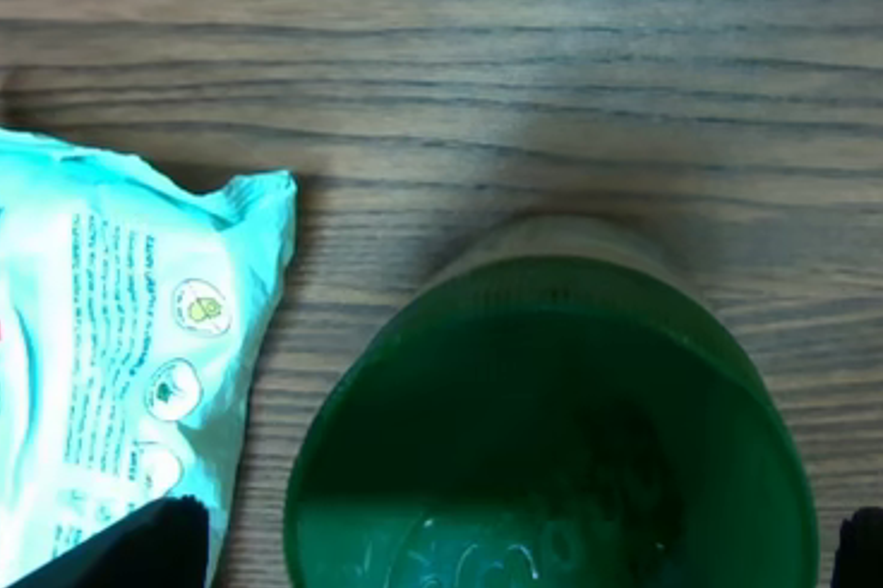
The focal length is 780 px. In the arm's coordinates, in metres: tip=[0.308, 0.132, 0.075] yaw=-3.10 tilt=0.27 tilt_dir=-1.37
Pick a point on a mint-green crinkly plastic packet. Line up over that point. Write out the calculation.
Mint-green crinkly plastic packet: at (53, 358)
Spot straight below the gripper: (524, 543)
Error right in the picture ≈ -0.103 m
Error up in the picture ≈ 0.002 m
Picture right, in the arm's axes = (cos(yaw), sin(yaw)) = (cos(-3.10), sin(-3.10)) = (-0.999, -0.042)
Picture up, in the arm's axes = (-sin(yaw), cos(yaw)) = (0.042, -0.999)
Move = error right × picture right + error up × picture up = -0.103 × (-0.999, -0.042) + 0.002 × (0.042, -0.999) = (0.103, 0.002) m
Target = tip + move = (0.308, 0.132) + (0.103, 0.002) = (0.411, 0.134) m
Length of the move = √(0.103² + 0.002²) = 0.103 m
Already lined up (within 0.02 m)? 0.103 ≥ 0.02, so no
